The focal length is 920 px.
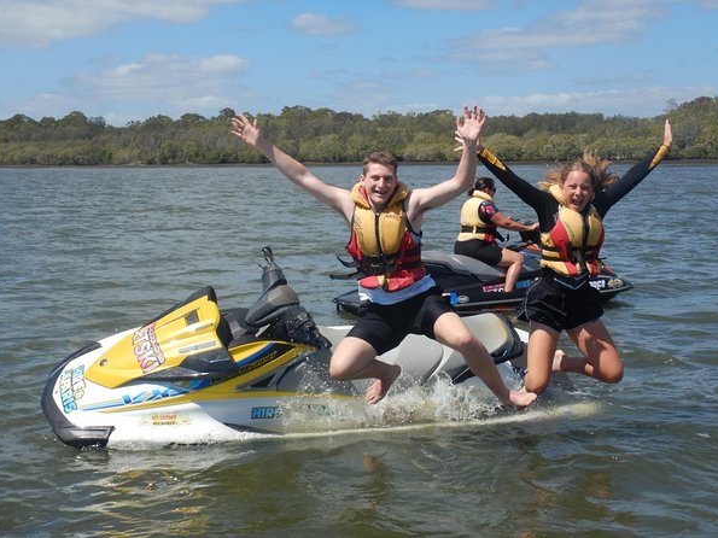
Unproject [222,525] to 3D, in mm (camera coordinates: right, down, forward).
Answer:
(-712, 1340, 4834)

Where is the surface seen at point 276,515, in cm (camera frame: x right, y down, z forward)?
(-44, 132, 494)

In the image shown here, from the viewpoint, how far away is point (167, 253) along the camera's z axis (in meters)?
16.6

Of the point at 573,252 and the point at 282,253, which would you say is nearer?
the point at 573,252

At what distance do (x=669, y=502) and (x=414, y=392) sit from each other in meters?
1.86

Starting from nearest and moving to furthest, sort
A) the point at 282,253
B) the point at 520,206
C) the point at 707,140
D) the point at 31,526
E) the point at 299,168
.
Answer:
the point at 31,526 → the point at 299,168 → the point at 282,253 → the point at 520,206 → the point at 707,140

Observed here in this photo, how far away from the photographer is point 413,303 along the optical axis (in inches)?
223

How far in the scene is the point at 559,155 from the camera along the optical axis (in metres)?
76.0

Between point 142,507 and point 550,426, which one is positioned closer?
point 142,507

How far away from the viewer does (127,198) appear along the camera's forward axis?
123 ft

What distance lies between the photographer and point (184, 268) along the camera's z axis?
571 inches

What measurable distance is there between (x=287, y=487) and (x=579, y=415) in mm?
2393

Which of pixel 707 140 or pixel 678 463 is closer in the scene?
pixel 678 463

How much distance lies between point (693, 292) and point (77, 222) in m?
17.2

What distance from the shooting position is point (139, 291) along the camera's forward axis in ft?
39.3

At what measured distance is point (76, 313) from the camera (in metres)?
10.4

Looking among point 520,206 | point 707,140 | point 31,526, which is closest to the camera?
point 31,526

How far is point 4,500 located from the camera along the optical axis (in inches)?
203

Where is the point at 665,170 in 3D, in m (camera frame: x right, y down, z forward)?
(22.16, -7.11, 66.82)

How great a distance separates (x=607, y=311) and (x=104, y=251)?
9.86 m

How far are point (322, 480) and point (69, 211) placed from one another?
25.3 metres

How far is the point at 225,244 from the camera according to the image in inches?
720

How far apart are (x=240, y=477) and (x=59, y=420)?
47.8 inches
